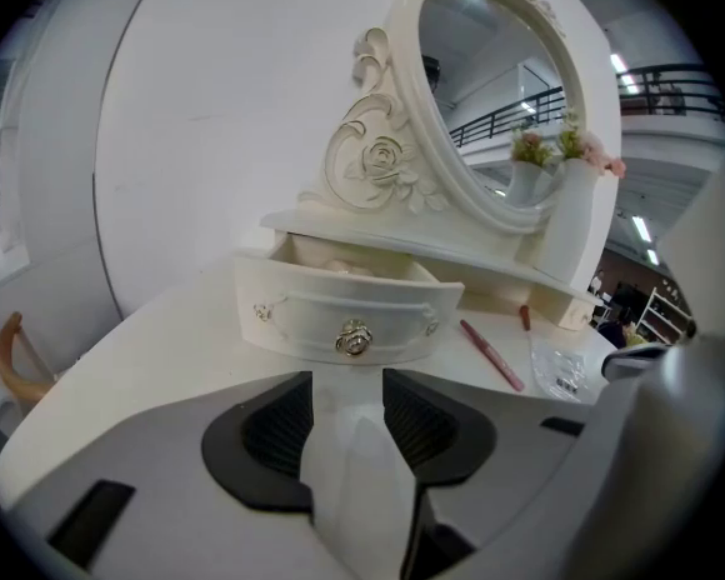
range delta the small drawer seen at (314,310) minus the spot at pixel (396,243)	-5.4 centimetres.
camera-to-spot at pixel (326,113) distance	21.4 centimetres.
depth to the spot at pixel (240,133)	21.5 centimetres.
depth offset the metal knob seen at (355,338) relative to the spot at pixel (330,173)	-11.8 centimetres.
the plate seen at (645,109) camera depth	No plate visible.
